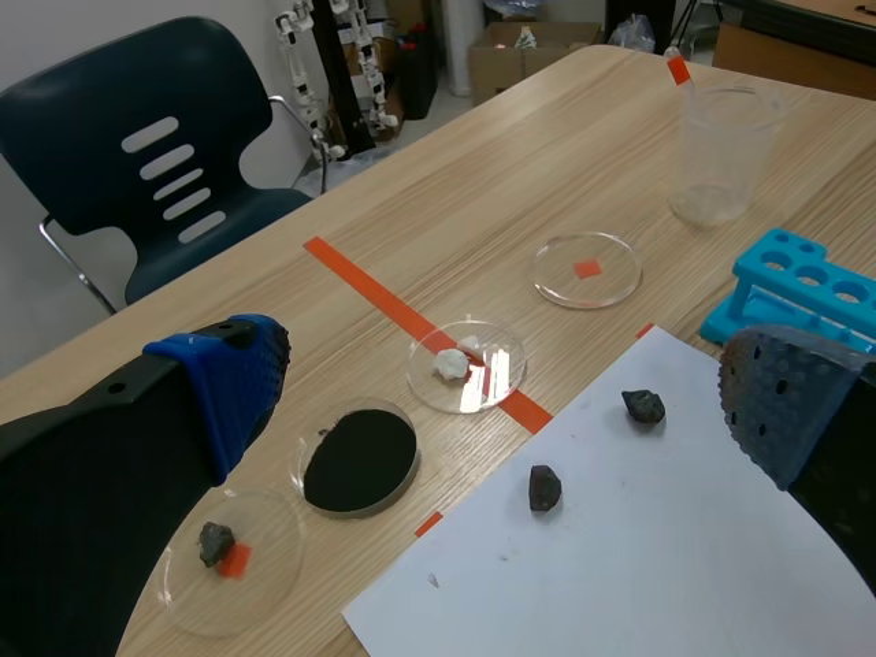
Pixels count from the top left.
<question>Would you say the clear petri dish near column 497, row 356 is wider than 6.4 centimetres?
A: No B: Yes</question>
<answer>B: Yes</answer>
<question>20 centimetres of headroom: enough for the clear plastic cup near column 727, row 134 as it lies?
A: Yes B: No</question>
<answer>A: Yes</answer>
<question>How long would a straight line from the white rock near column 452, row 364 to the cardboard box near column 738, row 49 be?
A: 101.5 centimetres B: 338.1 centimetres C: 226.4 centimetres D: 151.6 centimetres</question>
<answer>A: 101.5 centimetres</answer>
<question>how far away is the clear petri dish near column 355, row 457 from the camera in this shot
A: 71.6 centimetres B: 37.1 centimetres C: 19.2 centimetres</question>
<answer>B: 37.1 centimetres</answer>
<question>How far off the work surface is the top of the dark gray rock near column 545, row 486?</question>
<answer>1.9 centimetres</answer>
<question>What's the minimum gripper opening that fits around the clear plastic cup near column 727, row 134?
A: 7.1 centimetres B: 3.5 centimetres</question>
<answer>A: 7.1 centimetres</answer>
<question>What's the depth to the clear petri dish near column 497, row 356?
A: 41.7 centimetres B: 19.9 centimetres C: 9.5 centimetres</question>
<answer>A: 41.7 centimetres</answer>
